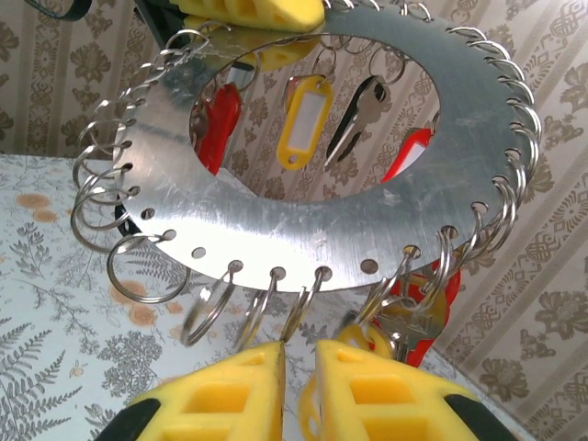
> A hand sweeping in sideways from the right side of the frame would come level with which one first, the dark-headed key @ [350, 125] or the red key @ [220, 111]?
the dark-headed key
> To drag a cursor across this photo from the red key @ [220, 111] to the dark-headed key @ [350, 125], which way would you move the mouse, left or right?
right
